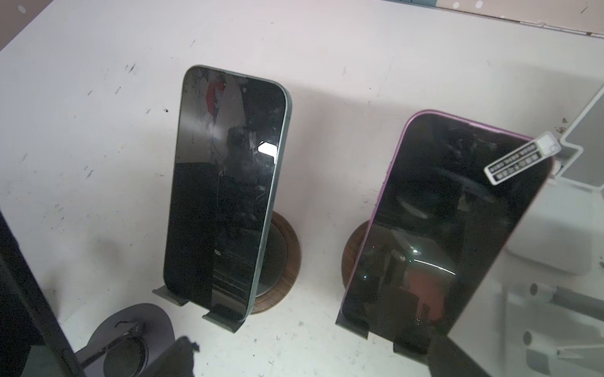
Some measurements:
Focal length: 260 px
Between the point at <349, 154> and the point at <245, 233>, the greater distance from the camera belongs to the point at <349, 154>.
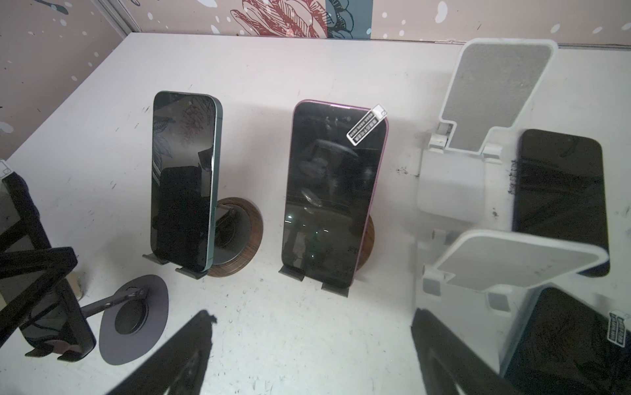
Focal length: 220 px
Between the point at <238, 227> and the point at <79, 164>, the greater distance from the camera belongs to the point at <79, 164>.
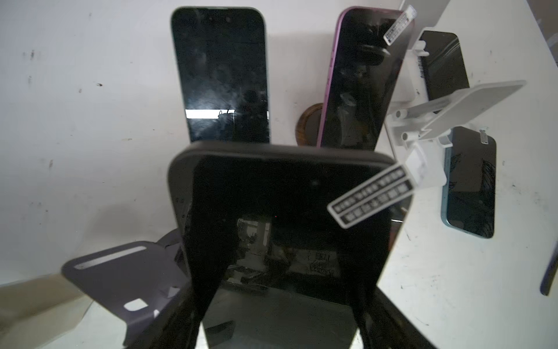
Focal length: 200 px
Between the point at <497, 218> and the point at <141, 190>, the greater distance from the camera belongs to the point at <497, 218>.
